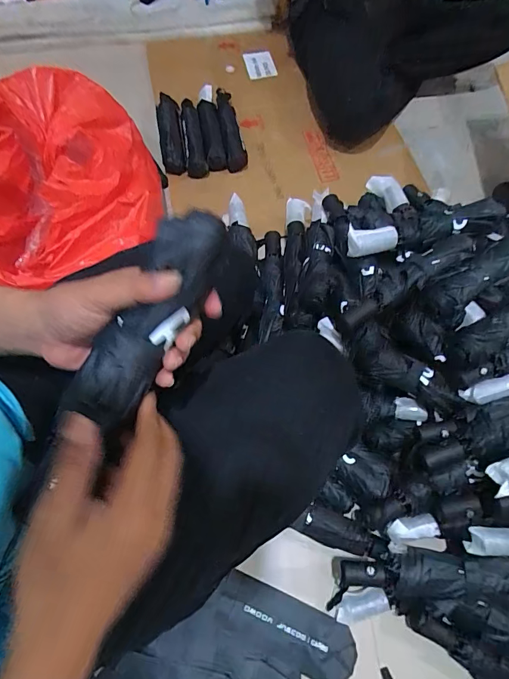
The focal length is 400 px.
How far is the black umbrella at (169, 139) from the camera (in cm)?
105.1
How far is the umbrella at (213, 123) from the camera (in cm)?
105.4
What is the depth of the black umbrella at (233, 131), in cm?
107.0
